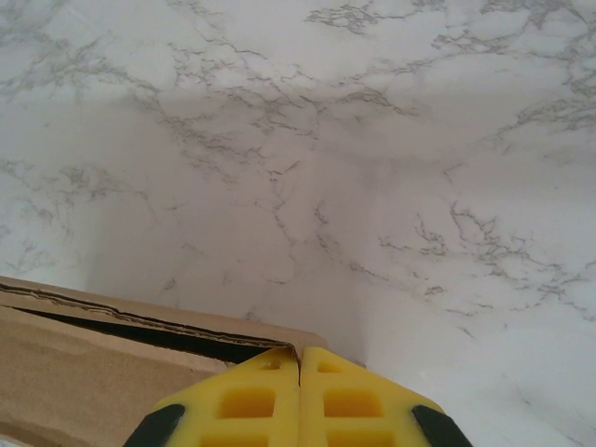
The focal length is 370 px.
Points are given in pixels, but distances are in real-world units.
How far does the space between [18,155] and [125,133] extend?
0.165m

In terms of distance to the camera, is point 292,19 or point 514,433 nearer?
point 514,433

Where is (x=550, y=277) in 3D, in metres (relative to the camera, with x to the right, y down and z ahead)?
(0.164, 0.033, 0.235)

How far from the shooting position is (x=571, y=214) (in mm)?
237

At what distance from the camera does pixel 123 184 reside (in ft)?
1.221

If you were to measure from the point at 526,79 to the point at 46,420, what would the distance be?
0.362 m

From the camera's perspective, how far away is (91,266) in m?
0.368

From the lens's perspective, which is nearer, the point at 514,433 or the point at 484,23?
the point at 514,433

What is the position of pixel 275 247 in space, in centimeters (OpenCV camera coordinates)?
(-1.9, 1.7, 30.4)

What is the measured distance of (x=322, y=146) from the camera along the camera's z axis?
0.305 metres

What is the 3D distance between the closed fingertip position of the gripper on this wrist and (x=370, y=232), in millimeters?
197

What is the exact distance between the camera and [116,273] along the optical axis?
0.355 metres

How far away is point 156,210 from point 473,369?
0.296 metres

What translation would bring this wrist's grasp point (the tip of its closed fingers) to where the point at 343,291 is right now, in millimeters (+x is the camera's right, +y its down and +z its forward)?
(34, 14, 186)

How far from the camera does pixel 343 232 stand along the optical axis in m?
0.286

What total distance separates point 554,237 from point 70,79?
510mm

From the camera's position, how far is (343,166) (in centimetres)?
29.6

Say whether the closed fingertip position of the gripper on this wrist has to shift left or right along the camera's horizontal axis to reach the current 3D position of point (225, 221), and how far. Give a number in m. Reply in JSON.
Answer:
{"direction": "left", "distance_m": 0.064}

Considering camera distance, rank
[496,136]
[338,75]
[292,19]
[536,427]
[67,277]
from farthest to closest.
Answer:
[67,277], [292,19], [338,75], [496,136], [536,427]

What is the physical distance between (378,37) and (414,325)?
23.3 centimetres

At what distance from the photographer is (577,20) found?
25.6 cm

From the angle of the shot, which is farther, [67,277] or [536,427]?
[67,277]

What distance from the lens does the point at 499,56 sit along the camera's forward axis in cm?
27.0

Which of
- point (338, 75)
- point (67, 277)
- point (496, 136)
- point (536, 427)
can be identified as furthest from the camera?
point (67, 277)

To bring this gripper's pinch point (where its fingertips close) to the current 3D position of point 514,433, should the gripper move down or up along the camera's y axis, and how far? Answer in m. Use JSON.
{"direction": "down", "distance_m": 0.094}

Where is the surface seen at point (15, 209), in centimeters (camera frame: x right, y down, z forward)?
(-32.8, -2.0, 42.2)

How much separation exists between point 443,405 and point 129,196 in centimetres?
32.9
